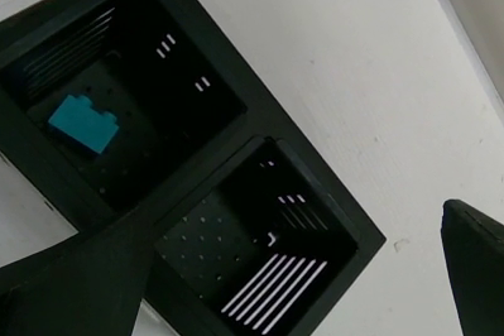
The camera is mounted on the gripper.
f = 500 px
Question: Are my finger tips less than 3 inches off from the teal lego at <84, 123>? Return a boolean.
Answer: false

